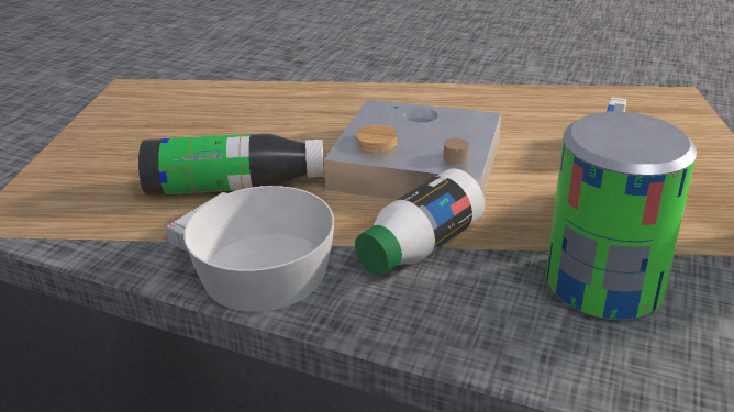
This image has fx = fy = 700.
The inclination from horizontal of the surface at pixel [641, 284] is 90 degrees.
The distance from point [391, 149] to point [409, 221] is 12 centimetres.
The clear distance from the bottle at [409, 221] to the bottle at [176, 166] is 8 centimetres.
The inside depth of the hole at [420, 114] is 1 centimetre.
